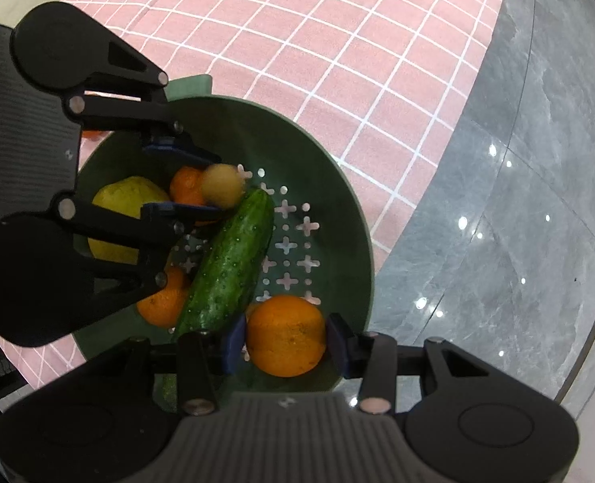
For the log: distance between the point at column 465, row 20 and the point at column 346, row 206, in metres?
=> 0.260 metres.
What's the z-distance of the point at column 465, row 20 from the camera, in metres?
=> 0.207 metres.
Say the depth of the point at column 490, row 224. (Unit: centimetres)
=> 59.5 centimetres.
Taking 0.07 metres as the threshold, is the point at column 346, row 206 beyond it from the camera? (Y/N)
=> Y.
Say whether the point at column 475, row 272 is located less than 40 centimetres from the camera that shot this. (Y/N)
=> N.
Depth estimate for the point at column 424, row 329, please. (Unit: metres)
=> 0.608 metres.
